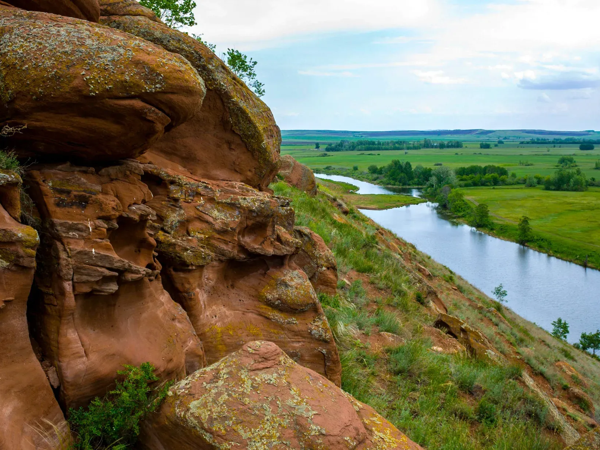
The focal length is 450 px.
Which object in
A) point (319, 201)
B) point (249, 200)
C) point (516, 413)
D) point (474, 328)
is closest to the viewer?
point (249, 200)

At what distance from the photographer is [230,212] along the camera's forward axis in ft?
24.6

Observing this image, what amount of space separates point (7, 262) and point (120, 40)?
9.72 feet

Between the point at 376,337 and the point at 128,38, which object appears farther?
the point at 376,337

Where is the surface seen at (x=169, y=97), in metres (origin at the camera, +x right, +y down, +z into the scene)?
(-1.69, -1.65, 5.75)

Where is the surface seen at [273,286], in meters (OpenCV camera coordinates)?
(-0.47, 1.09, 7.89)

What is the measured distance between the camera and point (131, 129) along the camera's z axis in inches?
224

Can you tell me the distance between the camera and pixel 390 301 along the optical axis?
14.5 meters

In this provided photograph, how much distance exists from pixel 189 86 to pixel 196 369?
3941 mm

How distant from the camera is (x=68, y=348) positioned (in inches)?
192

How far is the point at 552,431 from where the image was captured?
377 inches

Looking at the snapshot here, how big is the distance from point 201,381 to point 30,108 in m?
3.65

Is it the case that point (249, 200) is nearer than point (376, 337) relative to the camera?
Yes

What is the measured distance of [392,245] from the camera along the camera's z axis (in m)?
24.3

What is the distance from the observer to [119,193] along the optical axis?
5.90 m

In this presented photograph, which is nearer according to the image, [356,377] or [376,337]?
[356,377]

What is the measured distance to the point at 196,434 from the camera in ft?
14.6

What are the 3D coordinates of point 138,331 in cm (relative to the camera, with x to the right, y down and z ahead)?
(-209, 137, 575)

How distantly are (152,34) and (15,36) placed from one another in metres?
2.93

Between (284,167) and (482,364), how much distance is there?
1650cm

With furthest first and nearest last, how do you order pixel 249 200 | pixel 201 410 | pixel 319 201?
pixel 319 201
pixel 249 200
pixel 201 410

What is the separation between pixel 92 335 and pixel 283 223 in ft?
15.4

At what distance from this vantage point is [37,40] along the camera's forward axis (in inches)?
199
